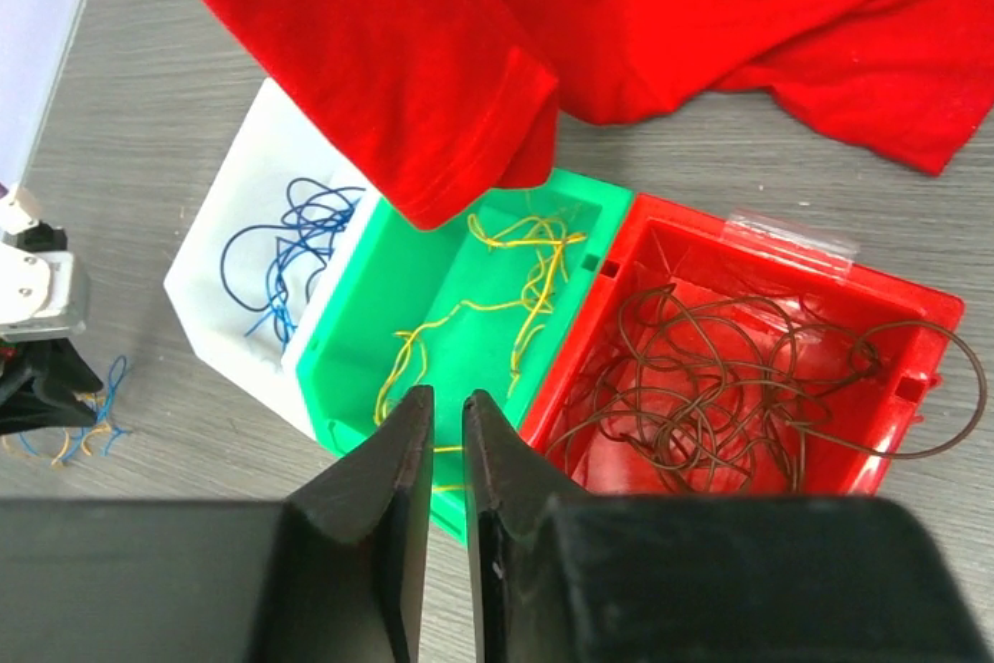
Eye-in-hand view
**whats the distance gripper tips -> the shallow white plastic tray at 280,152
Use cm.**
approx 29.3 centimetres

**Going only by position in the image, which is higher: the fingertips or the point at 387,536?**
the fingertips

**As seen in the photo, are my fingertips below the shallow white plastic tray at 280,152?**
yes

